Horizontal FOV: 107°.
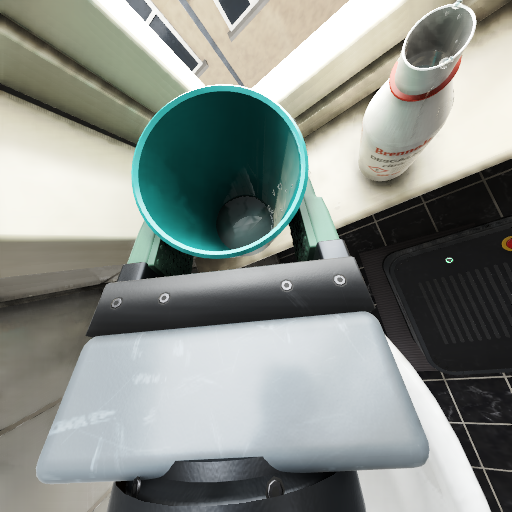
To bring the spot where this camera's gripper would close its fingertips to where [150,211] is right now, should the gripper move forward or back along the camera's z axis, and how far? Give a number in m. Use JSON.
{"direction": "back", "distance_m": 0.046}

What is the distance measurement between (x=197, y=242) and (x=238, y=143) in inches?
2.46

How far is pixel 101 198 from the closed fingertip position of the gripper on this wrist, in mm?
125

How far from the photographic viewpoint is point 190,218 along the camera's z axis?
0.123 metres

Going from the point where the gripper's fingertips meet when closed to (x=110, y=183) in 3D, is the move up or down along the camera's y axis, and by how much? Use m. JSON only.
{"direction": "up", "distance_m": 0.033}

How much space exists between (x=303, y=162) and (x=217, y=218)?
0.377ft

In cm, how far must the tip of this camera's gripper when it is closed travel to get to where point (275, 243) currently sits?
22.9

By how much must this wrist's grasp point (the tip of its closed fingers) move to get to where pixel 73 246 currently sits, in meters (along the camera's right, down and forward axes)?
(-0.126, 0.026, 0.017)

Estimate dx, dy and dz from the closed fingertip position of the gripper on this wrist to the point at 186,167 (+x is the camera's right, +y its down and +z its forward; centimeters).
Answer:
(-2.8, -1.8, -1.7)

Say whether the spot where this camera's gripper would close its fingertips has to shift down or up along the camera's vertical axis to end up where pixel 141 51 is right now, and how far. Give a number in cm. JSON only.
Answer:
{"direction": "up", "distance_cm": 12.7}

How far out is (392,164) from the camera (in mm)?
206

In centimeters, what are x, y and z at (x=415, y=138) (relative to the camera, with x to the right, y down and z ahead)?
(13.7, -10.1, 16.2)

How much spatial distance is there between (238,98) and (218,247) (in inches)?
3.27

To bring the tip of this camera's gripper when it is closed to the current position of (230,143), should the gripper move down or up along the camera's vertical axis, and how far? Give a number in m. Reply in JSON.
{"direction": "up", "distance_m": 0.033}

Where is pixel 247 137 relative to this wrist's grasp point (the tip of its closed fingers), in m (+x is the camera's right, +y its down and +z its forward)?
(0.008, -0.032, -0.023)

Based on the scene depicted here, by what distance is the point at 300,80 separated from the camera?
22.5cm

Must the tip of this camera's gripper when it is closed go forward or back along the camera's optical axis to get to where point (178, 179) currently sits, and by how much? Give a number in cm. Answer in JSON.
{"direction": "back", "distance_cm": 1.8}

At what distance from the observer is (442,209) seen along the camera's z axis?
2.727 ft

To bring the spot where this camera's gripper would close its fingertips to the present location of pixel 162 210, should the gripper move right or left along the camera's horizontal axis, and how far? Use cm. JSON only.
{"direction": "left", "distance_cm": 3.3}

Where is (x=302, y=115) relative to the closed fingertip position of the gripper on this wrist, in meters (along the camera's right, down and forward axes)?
(0.080, -0.171, 0.148)
